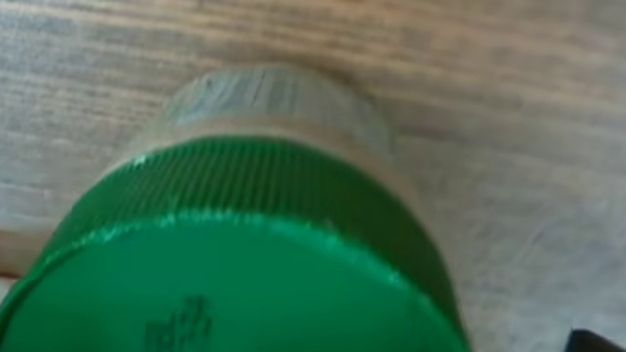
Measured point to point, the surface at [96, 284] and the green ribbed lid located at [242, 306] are nineteen millimetres apart.
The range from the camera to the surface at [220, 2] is one hundred thirty-seven millimetres.
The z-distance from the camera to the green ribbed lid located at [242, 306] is seventy-six millimetres.
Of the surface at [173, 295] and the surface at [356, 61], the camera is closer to the surface at [173, 295].
